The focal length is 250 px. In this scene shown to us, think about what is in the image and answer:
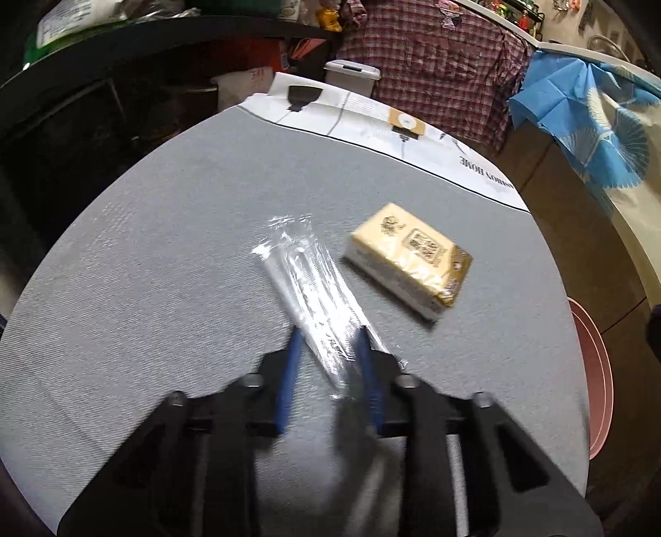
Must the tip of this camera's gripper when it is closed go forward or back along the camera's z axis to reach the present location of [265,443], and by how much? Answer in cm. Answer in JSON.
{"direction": "back", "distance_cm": 3.8}

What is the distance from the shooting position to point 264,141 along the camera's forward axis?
239mm

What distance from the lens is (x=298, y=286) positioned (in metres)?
0.15

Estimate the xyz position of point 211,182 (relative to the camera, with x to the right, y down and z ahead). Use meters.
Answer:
(-0.097, -0.070, 0.182)

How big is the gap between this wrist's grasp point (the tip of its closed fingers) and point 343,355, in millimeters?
13

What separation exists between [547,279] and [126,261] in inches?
14.38

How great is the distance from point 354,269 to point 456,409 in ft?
0.35

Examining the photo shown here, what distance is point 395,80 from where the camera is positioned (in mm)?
814

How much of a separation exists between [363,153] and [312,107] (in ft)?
0.43

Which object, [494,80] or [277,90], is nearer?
[277,90]

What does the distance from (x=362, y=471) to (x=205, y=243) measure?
158 mm

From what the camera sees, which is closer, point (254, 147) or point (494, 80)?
point (254, 147)

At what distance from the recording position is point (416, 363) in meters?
0.13

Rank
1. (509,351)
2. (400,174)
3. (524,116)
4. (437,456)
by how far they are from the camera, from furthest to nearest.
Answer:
(524,116), (400,174), (509,351), (437,456)

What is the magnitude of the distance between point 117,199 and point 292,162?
0.531 feet

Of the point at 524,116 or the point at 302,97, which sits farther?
the point at 524,116

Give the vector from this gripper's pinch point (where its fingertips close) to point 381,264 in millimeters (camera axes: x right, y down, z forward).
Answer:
(29, -38, 16)

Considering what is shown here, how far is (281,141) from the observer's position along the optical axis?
0.25 metres

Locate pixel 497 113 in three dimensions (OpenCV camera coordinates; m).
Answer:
(0.705, -0.658, 0.752)

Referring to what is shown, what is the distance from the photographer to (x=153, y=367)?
0.322 feet

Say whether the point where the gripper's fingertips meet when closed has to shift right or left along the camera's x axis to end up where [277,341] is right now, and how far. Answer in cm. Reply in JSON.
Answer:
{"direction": "left", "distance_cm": 2.7}

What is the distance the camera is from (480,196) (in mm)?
270

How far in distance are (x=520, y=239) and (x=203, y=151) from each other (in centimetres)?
34.5

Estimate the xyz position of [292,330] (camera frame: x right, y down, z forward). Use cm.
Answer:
(-1.9, 3.1, 12.4)

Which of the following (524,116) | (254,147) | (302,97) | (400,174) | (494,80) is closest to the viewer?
(254,147)

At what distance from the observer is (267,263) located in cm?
15.1

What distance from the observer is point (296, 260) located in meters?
0.16
